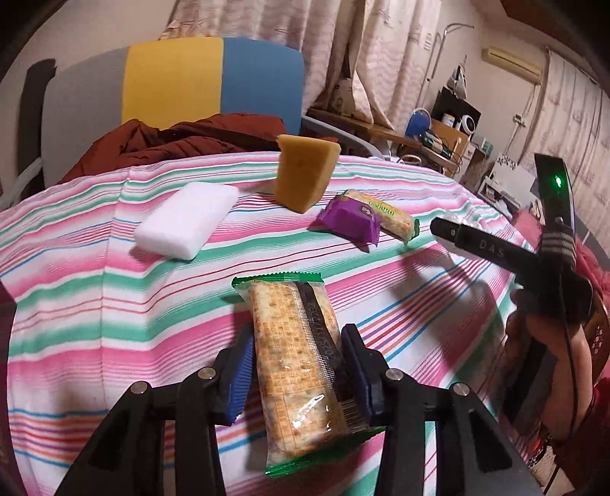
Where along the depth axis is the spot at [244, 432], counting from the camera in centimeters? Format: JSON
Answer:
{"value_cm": 8.9}
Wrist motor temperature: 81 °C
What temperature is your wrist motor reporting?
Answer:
81 °C.
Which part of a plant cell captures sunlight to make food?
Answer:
The chloroplast.
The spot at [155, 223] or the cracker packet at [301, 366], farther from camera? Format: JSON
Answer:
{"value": "spot at [155, 223]"}
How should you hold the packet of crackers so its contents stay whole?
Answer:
Gently, without squeezing hard.
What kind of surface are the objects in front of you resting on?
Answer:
A table with a striped cloth.
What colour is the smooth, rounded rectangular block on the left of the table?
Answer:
The block is white.
